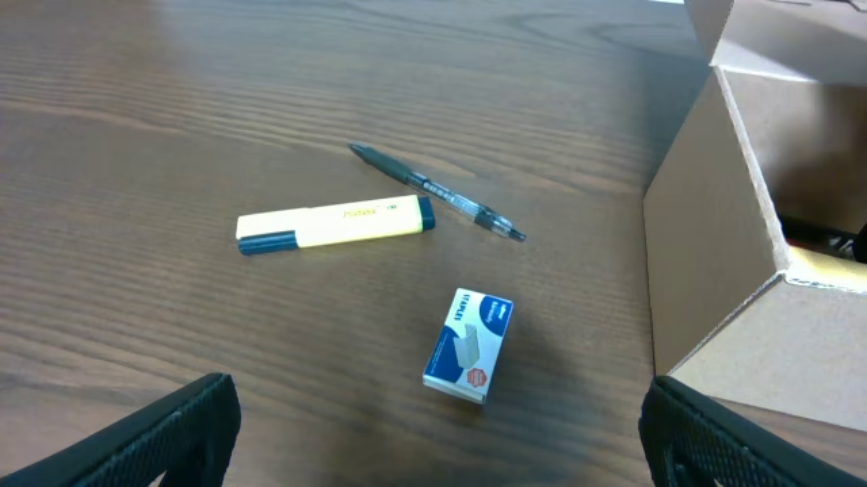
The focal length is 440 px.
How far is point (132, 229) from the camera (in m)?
0.27
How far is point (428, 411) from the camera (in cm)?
20.8
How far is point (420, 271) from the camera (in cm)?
25.8
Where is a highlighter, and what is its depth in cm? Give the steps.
Location: (389, 217)
Endpoints: (236, 236), (432, 211)
Span in pixels = √((432 − 236)² + (236 − 211)²) = 198 px
True span ≈ 11.6 cm
Distance = focal length × true span / span in pixels = 440 × 11.6 / 198 = 25.8 cm
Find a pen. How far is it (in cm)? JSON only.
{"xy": [485, 217], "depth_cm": 27.9}
